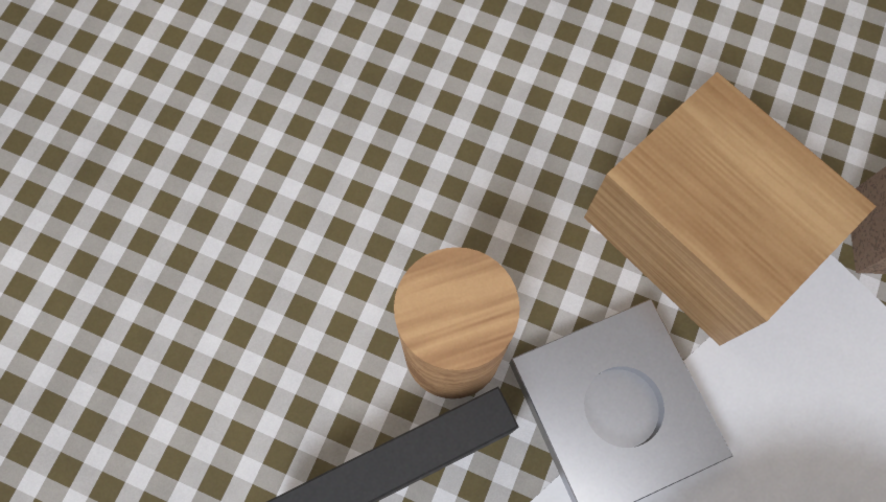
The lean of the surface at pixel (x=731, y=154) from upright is 90 degrees.
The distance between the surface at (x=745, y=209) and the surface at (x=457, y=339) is 5.6 inches.
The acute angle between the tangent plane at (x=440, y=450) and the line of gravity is 90 degrees.
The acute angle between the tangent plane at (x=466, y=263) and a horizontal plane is 0 degrees.
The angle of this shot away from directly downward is 17 degrees.
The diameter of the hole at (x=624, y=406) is 1.4 inches.
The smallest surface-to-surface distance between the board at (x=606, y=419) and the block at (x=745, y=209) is 0.5 inches.
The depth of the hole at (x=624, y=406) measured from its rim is 0.4 inches.
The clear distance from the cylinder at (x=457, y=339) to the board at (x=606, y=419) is 0.2 inches.
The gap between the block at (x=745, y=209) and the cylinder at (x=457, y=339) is 2.8 inches.
